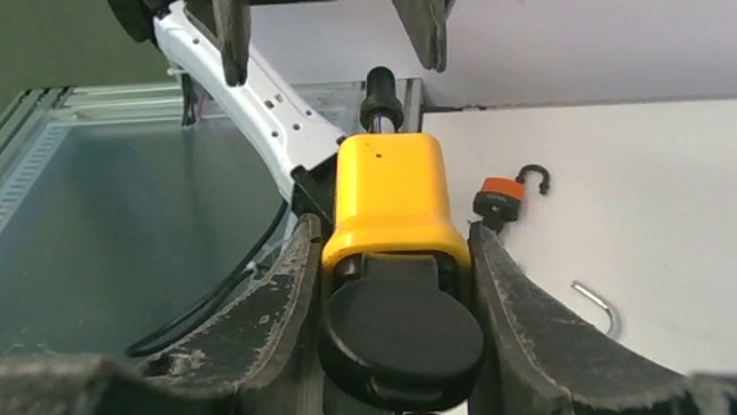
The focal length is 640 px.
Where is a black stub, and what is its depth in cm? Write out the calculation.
Pixel: (401, 335)
Endpoints: (323, 323), (481, 356)
Size in the image = sqrt((481 - 323)**2 + (356 - 323)**2) = 161 px
Real size ~ 2.4 cm
Depth = focal length * real size / size in the image = 640 * 2.4 / 161 = 9.5 cm
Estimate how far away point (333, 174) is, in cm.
50.6
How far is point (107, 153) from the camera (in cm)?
78.8
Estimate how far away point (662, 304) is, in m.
0.553
